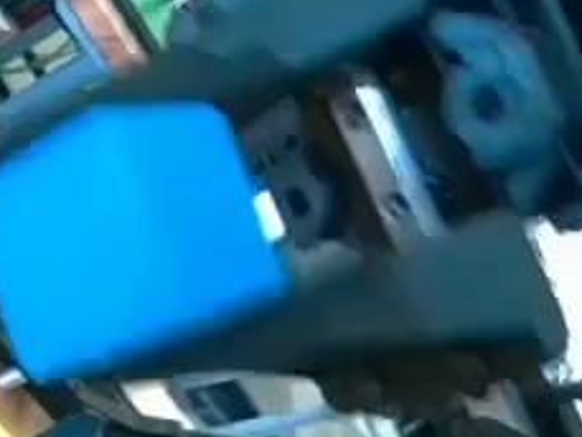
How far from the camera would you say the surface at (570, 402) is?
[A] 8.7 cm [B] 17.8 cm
B
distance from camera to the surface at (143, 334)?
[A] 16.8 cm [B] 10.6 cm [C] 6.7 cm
B
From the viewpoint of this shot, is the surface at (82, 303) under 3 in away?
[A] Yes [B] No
B
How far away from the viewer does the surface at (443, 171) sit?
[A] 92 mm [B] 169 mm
B
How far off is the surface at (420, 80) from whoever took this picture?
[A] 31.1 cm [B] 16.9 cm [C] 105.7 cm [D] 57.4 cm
B
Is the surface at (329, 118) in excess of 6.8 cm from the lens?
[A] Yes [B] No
A
